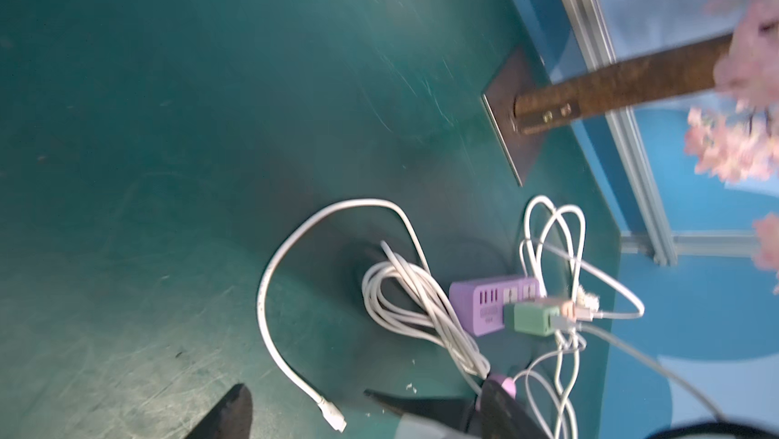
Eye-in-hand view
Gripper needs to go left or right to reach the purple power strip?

right

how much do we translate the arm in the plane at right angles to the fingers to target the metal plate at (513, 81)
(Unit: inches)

8.1in to the right, 1.9in up

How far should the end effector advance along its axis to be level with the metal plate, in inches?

roughly 15.6in

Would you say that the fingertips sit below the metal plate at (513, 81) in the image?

yes

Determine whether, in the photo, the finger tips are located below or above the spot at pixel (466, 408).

above

